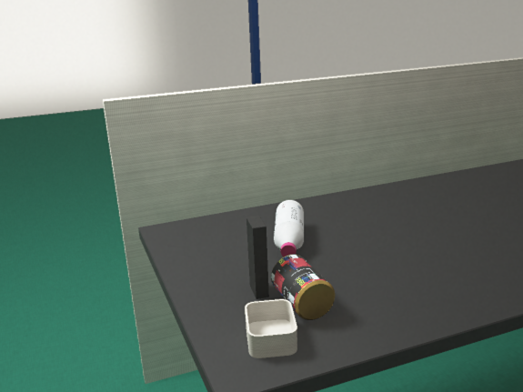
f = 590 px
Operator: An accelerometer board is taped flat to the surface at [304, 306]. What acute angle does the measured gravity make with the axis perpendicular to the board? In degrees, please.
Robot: 90
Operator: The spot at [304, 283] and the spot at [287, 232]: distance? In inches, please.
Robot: 9.2
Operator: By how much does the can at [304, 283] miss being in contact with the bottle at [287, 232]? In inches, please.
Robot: 3.2
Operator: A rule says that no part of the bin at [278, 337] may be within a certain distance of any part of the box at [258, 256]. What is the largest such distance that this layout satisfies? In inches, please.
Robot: 2.8
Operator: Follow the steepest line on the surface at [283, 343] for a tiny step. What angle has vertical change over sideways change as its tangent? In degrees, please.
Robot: 90
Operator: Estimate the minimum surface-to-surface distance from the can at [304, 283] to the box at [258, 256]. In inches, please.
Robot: 0.2
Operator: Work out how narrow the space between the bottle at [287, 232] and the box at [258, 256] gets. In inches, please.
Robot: 3.0
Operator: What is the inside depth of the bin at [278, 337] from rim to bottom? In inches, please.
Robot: 1.5
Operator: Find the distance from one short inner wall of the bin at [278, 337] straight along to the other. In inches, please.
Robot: 3.6
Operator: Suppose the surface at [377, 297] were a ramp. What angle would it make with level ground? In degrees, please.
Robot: 0
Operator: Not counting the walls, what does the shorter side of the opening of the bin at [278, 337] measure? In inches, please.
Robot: 2.8
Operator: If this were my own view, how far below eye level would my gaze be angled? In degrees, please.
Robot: 22
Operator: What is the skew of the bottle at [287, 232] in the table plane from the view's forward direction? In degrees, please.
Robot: 4
